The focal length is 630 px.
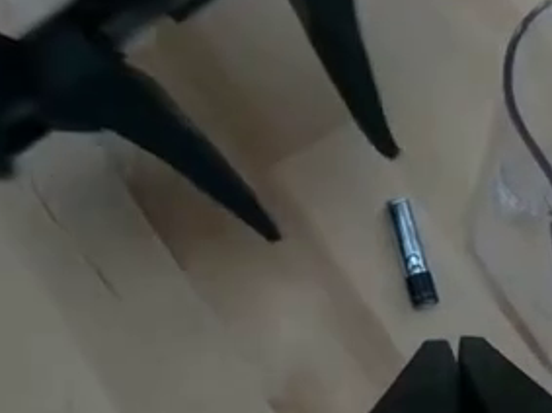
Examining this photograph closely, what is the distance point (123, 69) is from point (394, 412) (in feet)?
0.492

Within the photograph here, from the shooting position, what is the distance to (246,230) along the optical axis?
25.5 centimetres

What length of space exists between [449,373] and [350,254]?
0.541 feet

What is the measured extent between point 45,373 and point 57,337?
0.013 meters

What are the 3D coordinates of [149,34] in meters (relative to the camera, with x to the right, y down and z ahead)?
(-0.053, -0.073, 0.289)

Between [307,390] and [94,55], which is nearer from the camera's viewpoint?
[94,55]

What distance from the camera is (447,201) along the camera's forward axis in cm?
25.1

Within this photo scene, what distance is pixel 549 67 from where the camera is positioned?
268 millimetres

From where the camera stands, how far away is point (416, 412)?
2.82 inches

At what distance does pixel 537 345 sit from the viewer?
0.748 ft

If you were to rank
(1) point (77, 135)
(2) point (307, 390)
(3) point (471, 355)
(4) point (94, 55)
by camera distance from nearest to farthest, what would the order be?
(3) point (471, 355) → (4) point (94, 55) → (2) point (307, 390) → (1) point (77, 135)

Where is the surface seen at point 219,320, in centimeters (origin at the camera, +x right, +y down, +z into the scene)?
(-2.1, 4.3, 24.4)

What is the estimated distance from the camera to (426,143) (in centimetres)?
26.1

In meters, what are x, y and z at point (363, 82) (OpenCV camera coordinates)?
(0.029, -0.040, 0.206)

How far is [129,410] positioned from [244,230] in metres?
0.078

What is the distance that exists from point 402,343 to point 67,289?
12.8 cm

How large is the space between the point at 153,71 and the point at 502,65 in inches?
5.90

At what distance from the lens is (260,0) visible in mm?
291

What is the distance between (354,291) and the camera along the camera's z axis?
0.796 ft

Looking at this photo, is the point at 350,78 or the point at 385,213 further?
the point at 385,213

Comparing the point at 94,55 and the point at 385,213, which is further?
the point at 385,213

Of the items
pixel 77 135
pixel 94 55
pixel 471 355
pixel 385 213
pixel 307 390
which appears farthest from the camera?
pixel 77 135

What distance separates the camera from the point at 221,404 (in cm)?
23.3
